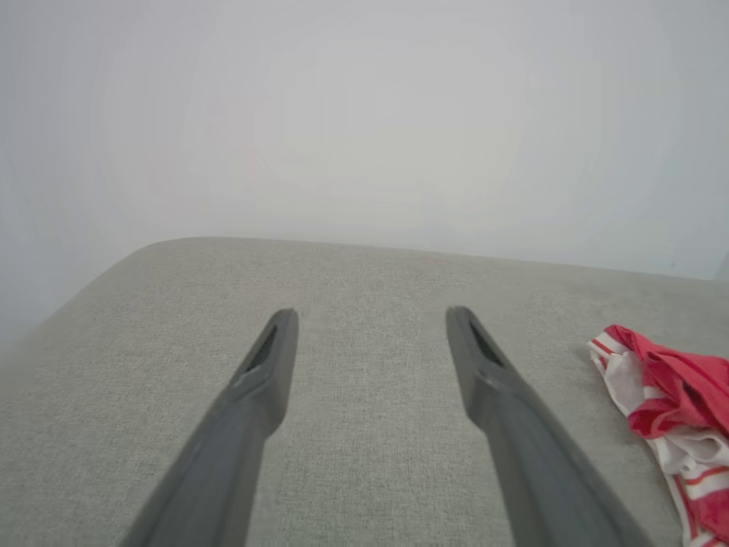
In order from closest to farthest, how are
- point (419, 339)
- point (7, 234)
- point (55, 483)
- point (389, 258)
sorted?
1. point (55, 483)
2. point (419, 339)
3. point (389, 258)
4. point (7, 234)

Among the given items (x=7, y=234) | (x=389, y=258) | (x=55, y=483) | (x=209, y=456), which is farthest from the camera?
(x=7, y=234)

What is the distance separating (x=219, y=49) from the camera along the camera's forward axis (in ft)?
1.73

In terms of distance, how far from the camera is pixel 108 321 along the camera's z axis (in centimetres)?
34.1

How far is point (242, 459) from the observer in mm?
66

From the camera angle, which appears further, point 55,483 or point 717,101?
point 717,101

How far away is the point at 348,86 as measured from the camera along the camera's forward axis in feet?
1.82

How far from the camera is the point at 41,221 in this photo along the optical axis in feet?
2.17

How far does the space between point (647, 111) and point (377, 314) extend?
0.59 meters

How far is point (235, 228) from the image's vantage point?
668 mm

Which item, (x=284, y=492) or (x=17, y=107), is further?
(x=17, y=107)

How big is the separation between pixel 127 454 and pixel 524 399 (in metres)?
0.25

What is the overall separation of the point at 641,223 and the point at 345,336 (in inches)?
25.65

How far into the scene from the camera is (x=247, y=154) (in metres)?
0.61

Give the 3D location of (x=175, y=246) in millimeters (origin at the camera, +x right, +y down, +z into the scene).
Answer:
(-248, -36, 492)

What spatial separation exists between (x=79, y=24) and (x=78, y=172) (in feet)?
0.75

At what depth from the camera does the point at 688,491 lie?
0.680 ft

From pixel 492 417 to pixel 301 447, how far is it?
0.643ft

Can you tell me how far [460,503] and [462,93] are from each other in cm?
54.6

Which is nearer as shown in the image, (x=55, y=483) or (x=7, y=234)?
(x=55, y=483)

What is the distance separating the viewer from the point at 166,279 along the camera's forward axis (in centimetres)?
41.0

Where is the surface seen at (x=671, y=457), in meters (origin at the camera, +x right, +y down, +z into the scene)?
(0.199, 0.120, 0.231)

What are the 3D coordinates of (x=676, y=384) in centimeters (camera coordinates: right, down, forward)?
(19.7, 7.1, 22.6)
